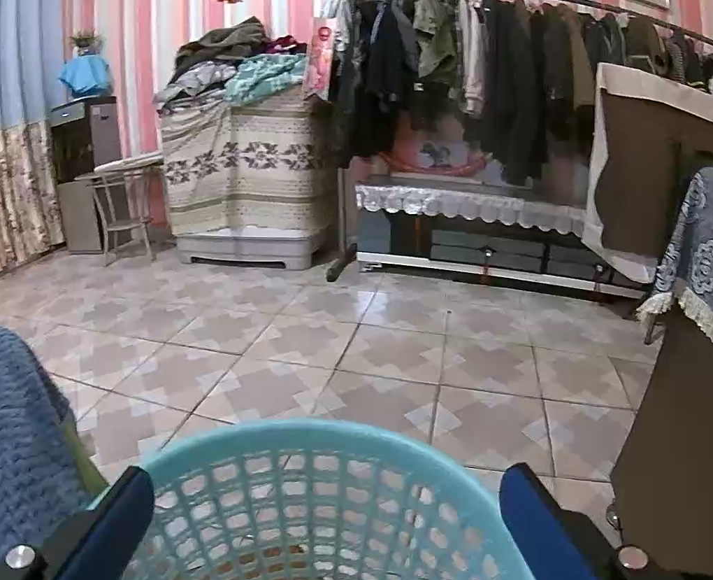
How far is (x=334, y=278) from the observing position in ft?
6.26

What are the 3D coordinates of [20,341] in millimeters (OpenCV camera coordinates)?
(-418, 51, 416)

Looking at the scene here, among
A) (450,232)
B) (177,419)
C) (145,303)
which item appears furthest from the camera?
(450,232)

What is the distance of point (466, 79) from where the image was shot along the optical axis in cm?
149.2

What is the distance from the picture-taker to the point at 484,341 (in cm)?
142.3

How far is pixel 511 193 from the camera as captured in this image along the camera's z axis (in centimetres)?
182.8

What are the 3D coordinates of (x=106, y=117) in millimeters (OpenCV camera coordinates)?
(-1577, -1173, 2301)

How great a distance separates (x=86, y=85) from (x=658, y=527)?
3232mm

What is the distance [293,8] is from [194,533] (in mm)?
2433

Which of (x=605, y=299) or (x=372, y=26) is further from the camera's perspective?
(x=605, y=299)

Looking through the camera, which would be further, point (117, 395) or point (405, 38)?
point (405, 38)

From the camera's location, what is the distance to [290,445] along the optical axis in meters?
0.27

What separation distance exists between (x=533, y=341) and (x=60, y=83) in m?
3.29

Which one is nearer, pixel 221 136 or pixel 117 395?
pixel 117 395

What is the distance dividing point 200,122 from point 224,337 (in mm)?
1068

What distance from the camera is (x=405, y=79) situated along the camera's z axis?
1.59 meters

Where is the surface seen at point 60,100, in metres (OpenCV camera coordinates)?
(-2.032, -1.429, 2.307)

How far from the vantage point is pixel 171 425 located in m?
0.99

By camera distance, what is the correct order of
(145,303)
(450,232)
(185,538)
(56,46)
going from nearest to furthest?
1. (185,538)
2. (145,303)
3. (450,232)
4. (56,46)

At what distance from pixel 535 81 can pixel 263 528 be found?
169.3 cm

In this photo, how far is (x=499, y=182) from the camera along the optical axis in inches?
79.69

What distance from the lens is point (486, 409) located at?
1083 millimetres

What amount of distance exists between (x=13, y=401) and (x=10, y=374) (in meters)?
0.05
